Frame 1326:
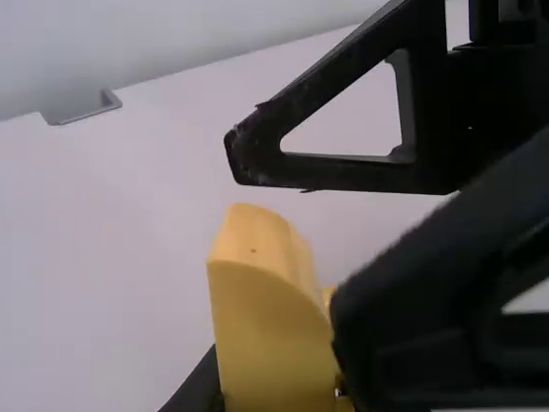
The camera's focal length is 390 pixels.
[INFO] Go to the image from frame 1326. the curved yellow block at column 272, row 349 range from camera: 63 mm
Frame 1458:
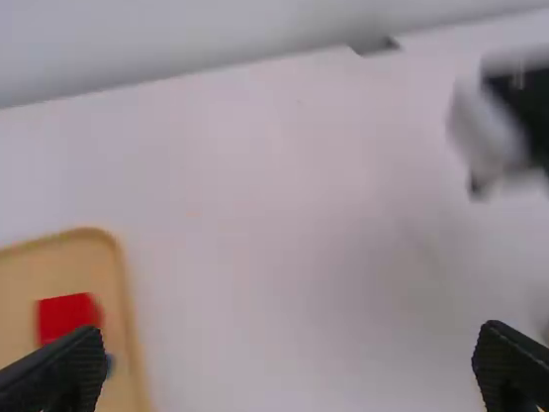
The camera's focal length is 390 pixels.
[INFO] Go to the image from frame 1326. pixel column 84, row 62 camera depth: 380 mm
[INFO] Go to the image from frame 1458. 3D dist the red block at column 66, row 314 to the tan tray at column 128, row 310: 42 mm
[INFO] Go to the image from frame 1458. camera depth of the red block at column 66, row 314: 247 mm
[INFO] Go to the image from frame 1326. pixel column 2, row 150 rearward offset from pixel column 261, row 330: 254 mm
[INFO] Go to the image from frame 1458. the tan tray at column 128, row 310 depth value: 279 mm
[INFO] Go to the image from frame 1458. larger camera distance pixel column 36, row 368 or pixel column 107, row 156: pixel column 107, row 156
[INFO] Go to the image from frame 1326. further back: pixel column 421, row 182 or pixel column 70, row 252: pixel column 70, row 252
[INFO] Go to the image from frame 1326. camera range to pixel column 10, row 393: 196 mm
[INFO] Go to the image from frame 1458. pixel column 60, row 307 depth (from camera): 248 mm
